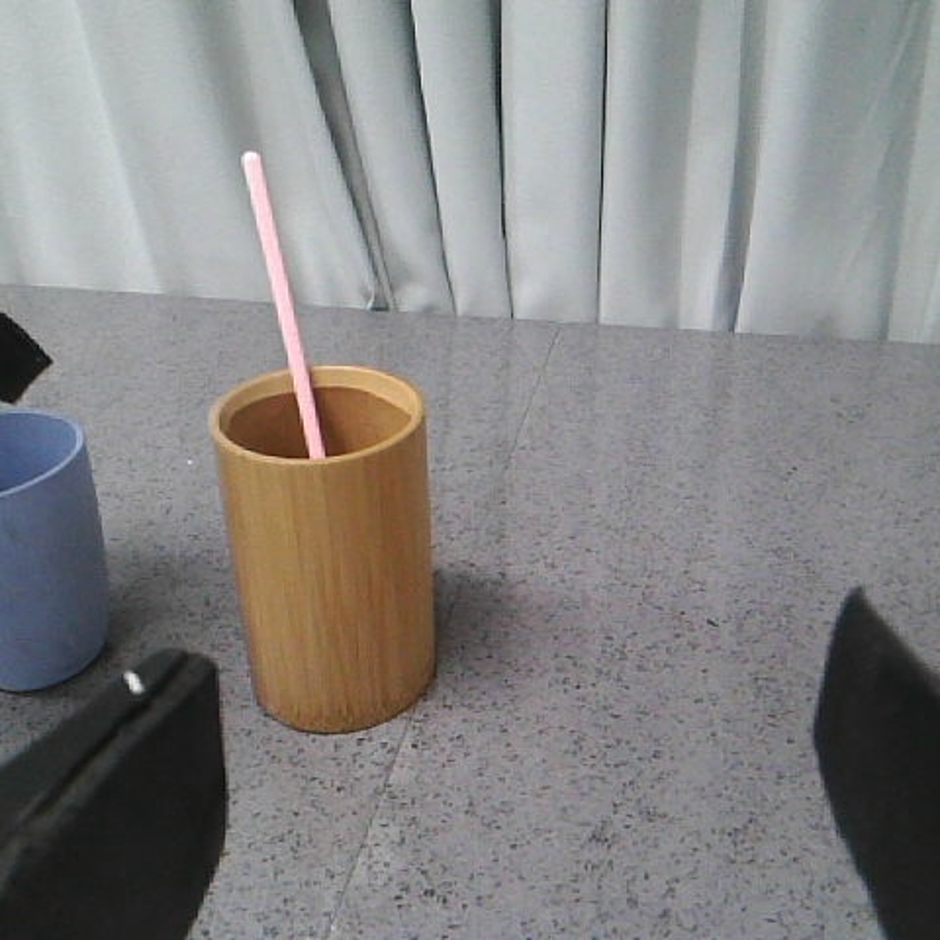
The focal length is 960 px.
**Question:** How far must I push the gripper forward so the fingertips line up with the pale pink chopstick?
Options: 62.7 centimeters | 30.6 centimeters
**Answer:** 30.6 centimeters

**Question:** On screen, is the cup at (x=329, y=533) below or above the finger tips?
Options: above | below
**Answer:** above

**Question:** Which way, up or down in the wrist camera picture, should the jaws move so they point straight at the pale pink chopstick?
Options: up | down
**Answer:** up

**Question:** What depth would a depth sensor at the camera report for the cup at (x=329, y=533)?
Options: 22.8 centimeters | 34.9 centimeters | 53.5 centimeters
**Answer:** 34.9 centimeters

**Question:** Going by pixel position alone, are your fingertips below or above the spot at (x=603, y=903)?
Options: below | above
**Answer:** above

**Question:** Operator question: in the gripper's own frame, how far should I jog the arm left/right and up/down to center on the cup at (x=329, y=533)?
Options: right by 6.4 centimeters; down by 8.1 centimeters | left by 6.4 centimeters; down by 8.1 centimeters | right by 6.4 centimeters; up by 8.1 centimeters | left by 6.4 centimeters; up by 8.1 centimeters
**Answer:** left by 6.4 centimeters; down by 8.1 centimeters

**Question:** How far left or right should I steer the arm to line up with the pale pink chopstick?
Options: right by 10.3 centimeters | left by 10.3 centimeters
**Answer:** left by 10.3 centimeters

